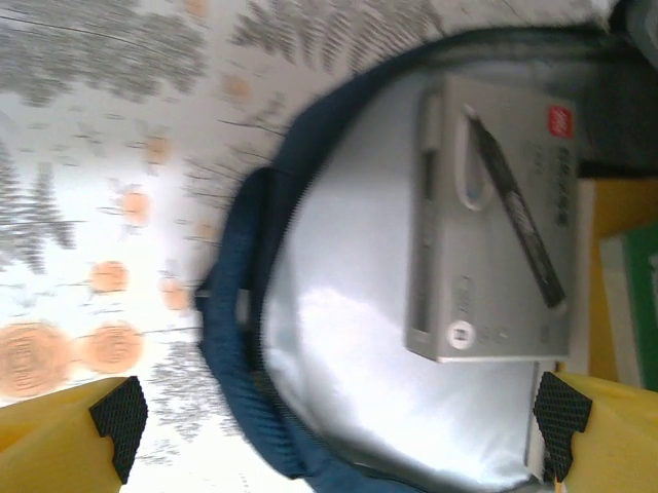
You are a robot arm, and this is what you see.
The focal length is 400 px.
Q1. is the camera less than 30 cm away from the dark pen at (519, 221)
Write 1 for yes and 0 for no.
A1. 1

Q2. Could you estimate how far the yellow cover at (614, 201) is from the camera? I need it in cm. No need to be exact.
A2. It's 23 cm away.

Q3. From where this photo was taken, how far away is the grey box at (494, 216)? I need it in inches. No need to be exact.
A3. Depth: 8 in.

